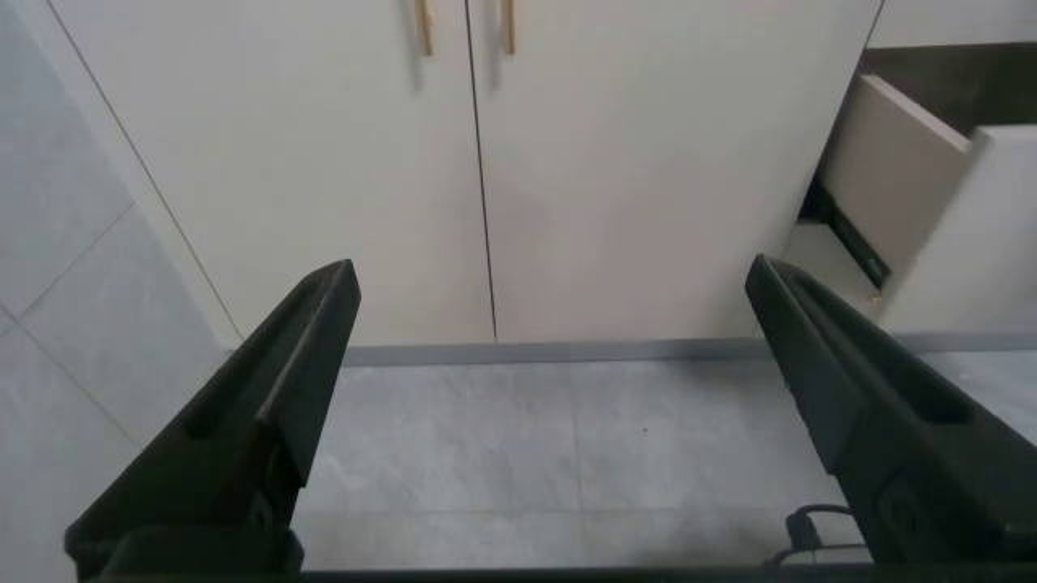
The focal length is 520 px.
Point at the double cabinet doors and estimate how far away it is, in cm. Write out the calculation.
Pixel: (486, 162)
Edge pixels: (149, 172), (810, 172)
Size in pixels = 810 - 149 = 661 px
Actual size: about 81.4 cm
Depth = focal length * actual size / size in pixels = 520 * 81.4 / 661 = 64.0 cm
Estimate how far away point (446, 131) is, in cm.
60.4
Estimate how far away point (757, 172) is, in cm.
65.4
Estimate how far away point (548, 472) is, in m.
0.838
